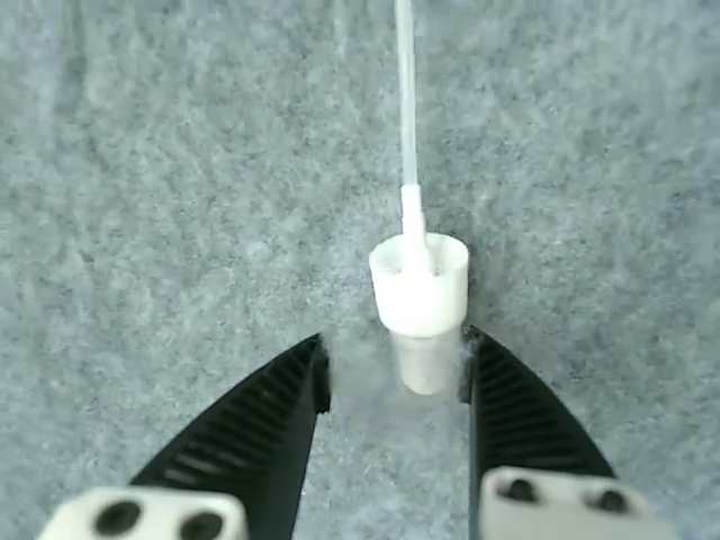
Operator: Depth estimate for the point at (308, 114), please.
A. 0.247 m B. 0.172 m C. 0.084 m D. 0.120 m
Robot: D
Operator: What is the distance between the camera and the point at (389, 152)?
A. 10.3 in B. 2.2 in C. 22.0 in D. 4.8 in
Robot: D
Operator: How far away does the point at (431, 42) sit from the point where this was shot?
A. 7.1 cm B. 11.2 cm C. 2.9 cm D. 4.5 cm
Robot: B
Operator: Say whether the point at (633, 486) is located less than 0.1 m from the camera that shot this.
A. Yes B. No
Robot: B
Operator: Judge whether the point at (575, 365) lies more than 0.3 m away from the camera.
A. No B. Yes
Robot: A
